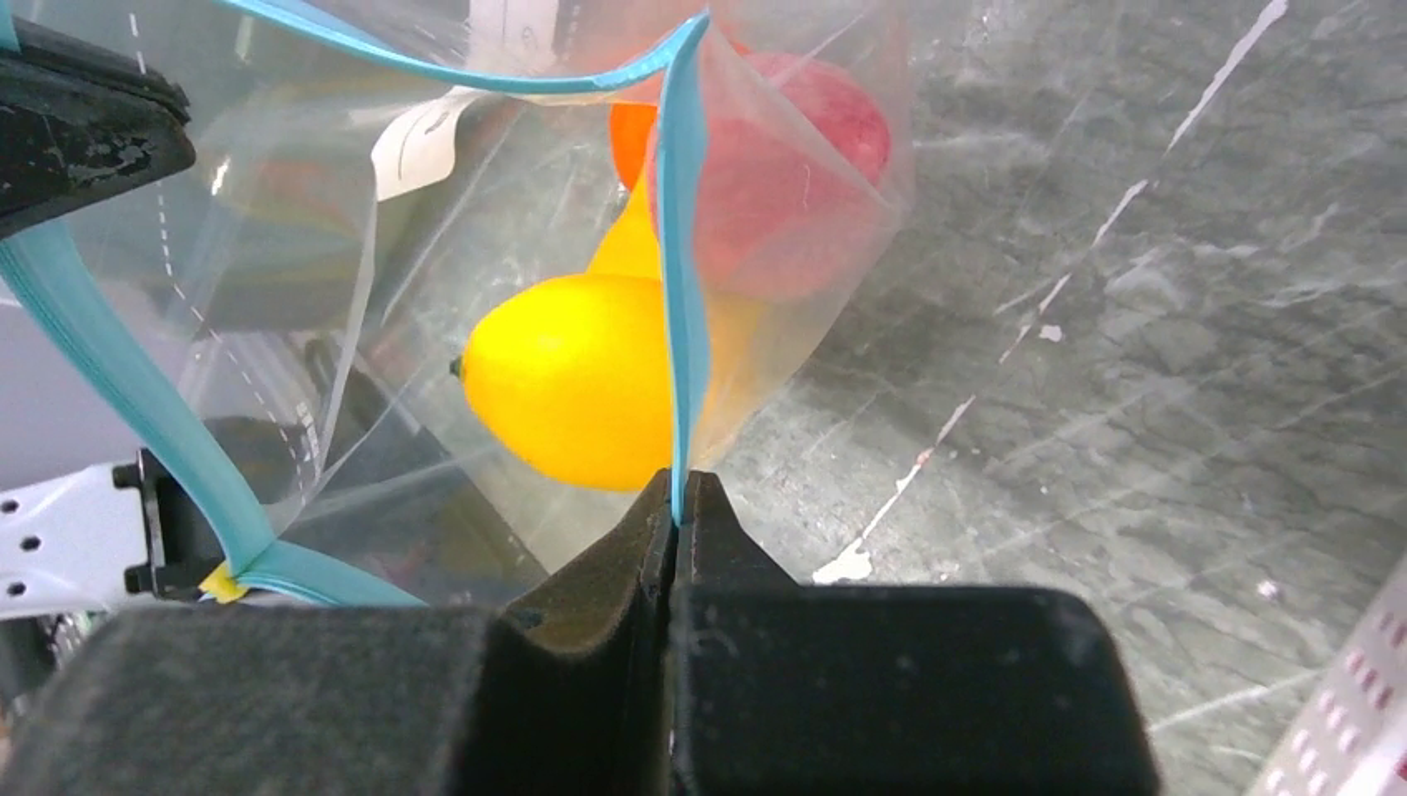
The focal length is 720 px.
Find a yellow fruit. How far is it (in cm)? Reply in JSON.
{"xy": [564, 365], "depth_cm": 18.9}
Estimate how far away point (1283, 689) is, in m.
0.24
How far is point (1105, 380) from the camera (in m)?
0.27
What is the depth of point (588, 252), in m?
0.39
